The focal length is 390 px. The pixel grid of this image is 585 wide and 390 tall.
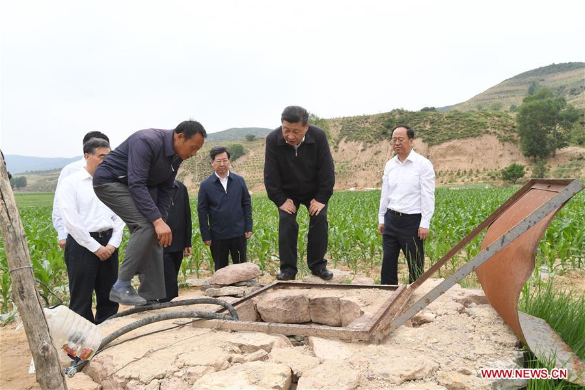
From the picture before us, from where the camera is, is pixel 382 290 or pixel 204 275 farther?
pixel 204 275

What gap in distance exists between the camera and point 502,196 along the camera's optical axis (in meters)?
17.6

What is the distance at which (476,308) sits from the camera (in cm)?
329

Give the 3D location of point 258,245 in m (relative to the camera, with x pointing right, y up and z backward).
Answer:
(-0.74, -1.07, -8.38)

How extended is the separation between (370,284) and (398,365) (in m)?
1.86

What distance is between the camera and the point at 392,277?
185 inches

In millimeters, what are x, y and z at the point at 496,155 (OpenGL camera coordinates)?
(24361, 4748, -46969)

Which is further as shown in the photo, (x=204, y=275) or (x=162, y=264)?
(x=204, y=275)

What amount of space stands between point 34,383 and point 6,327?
2244mm

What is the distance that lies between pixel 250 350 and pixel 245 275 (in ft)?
6.54

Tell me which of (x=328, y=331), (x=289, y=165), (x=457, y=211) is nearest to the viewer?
(x=328, y=331)

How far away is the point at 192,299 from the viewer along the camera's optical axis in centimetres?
367

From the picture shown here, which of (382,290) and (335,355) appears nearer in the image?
(335,355)

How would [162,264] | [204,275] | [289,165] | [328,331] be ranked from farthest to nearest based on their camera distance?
[204,275], [289,165], [162,264], [328,331]

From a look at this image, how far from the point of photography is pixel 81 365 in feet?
8.88

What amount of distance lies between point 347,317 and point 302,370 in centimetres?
159

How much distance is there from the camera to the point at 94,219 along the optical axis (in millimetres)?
3818

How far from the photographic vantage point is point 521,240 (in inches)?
102

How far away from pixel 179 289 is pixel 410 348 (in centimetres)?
452

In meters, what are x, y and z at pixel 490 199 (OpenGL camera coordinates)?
(8.02, -0.18, -15.92)

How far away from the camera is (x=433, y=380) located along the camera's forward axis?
219 centimetres

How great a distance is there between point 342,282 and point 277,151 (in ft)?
6.14

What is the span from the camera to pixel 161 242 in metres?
3.18
